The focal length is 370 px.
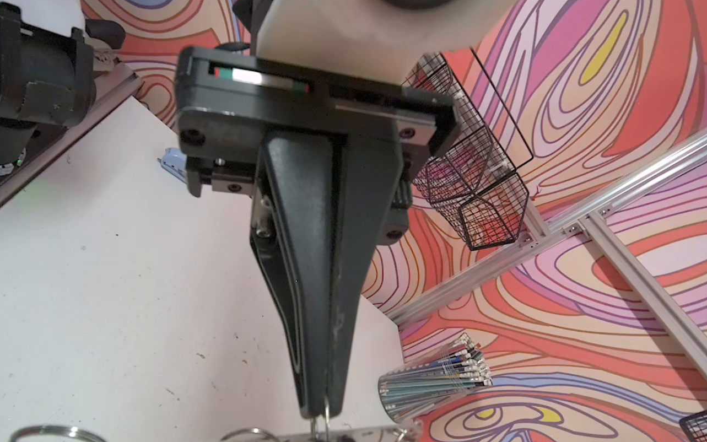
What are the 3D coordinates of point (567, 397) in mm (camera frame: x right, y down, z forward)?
(354, 277, 627)

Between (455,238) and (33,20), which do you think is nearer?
(33,20)

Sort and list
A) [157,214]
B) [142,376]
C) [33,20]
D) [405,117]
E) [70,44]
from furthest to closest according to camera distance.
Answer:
[157,214] > [142,376] > [70,44] > [33,20] > [405,117]

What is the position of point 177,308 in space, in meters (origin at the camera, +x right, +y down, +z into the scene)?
(-0.210, 0.097, 0.418)

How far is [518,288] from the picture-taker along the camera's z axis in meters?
0.806

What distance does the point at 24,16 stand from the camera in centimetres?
26.4

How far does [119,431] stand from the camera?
0.301 meters

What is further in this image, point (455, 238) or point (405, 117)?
point (455, 238)

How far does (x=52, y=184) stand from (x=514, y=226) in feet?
2.047

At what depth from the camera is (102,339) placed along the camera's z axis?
0.332 m

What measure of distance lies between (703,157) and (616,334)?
352 millimetres

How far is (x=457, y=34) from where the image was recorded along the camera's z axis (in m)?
0.077

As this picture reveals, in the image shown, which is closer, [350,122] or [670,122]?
[350,122]

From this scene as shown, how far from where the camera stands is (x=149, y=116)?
570 mm

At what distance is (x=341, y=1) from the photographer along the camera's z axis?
0.232 ft

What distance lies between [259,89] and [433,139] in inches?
2.78

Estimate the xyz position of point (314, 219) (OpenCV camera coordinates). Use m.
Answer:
(-0.012, 0.000, 0.110)

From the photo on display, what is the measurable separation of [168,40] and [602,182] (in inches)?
32.40

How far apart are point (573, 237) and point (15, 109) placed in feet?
2.923

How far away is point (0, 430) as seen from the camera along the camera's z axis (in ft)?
0.786

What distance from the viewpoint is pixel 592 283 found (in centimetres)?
71.7

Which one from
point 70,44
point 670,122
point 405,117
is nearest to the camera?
point 405,117

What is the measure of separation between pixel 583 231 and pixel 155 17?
2.798ft
